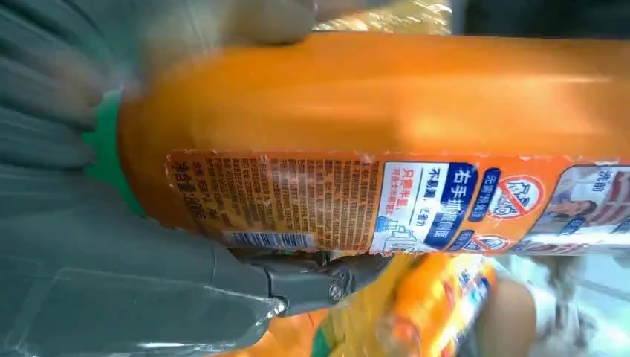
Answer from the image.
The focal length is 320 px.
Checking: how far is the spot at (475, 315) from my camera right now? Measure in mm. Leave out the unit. 527
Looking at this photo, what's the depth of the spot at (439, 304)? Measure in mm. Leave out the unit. 416
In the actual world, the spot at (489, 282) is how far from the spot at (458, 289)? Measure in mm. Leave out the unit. 174
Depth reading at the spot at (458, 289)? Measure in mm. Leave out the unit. 433
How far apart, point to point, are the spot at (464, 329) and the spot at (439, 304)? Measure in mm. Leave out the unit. 146
